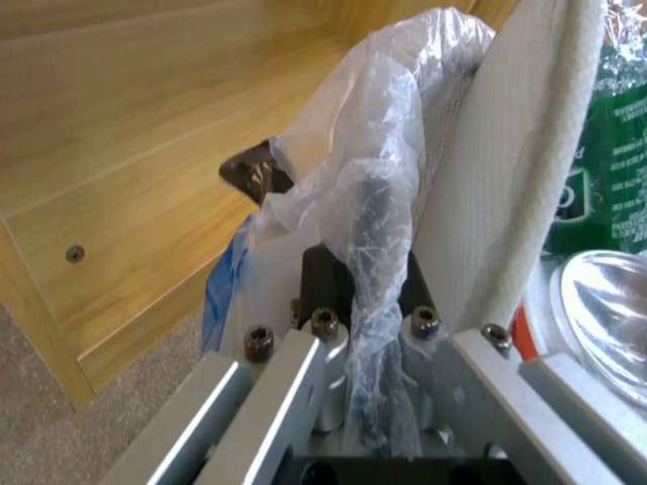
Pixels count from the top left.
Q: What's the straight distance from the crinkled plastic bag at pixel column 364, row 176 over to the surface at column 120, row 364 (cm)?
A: 34.4 cm
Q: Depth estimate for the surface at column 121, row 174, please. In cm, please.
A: 36.2 cm
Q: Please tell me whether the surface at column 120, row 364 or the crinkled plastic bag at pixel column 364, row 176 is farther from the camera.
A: The surface at column 120, row 364
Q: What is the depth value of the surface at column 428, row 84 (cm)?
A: 14.7 cm
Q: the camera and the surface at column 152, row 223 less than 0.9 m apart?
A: Yep
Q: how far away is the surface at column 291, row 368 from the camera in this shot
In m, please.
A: 0.081 m
